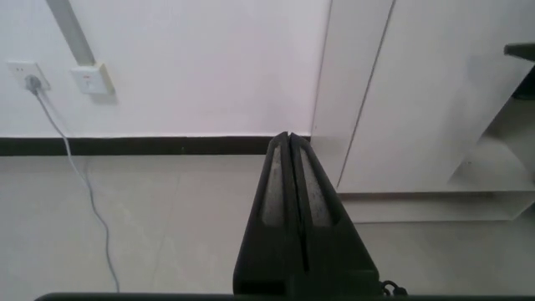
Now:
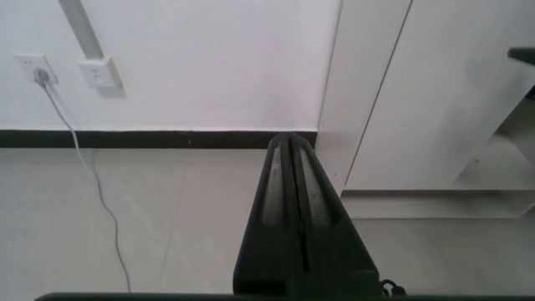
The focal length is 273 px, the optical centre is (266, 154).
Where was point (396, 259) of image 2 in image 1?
[392, 263]
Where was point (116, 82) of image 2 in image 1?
[108, 88]
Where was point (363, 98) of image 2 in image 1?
[352, 99]
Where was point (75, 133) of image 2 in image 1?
[67, 140]
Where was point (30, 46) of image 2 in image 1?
[22, 53]
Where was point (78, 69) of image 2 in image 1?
[70, 76]
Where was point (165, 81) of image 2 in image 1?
[157, 87]
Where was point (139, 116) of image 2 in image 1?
[131, 122]
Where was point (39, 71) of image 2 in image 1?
[31, 78]
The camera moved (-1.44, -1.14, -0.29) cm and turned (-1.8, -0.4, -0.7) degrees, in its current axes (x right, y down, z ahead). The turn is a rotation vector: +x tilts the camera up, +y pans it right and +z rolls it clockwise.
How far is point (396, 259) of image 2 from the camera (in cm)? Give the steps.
Same point in image 1: (392, 263)
Lens distortion: small
Corrected for the turn = (392, 263) rotated by (1.8, 0.4, 0.7) degrees = (392, 255)
Disparity in x = 392 - 396 = -4 px, too small to triangulate
Depth by eye ≈ 69.1 cm
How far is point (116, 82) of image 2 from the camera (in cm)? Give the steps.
Same point in image 1: (108, 88)
Lens distortion: small
Corrected for the turn = (108, 88) rotated by (1.8, 0.4, 0.7) degrees = (110, 77)
Disparity in x = 110 - 116 = -6 px, too small to triangulate
Depth by eye ≈ 71.5 cm
